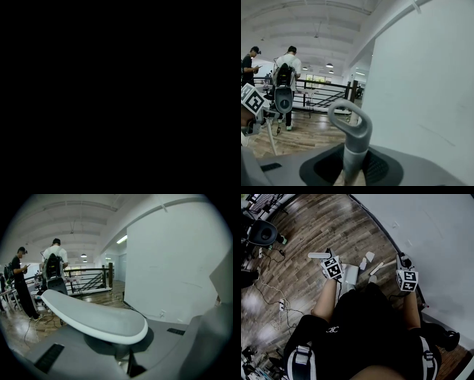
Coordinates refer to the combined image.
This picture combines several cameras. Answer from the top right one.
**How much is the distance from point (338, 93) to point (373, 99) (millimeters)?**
around 1808 millimeters

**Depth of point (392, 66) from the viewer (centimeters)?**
around 83.7 centimeters

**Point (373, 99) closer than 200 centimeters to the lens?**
yes

